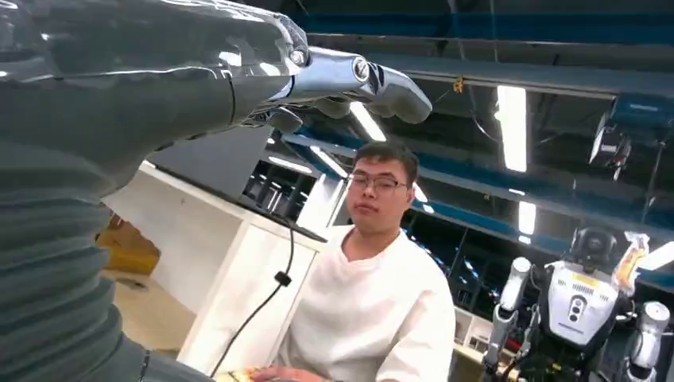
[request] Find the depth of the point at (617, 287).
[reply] 967 mm
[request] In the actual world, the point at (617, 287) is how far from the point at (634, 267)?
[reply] 77 mm
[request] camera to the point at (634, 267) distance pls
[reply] 968 mm
